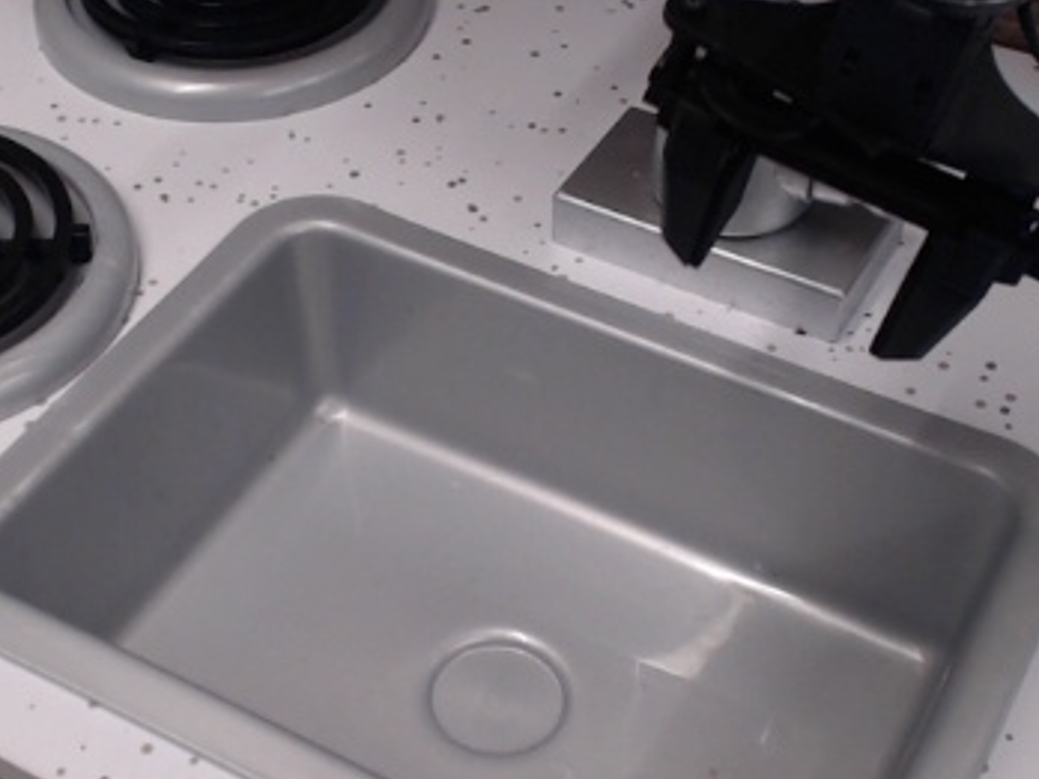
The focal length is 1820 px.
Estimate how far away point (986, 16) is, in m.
0.36
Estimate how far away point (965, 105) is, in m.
0.40
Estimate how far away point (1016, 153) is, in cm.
38.8
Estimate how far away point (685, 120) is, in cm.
40.9
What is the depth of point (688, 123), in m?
0.41
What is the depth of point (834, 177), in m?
0.41
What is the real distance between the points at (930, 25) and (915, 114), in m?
0.02
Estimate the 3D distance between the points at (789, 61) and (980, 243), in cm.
5.7
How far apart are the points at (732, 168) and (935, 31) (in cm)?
7.5
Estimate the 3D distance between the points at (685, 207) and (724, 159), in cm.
2.1
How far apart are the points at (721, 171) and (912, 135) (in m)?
0.05
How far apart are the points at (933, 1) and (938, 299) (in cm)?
8.3
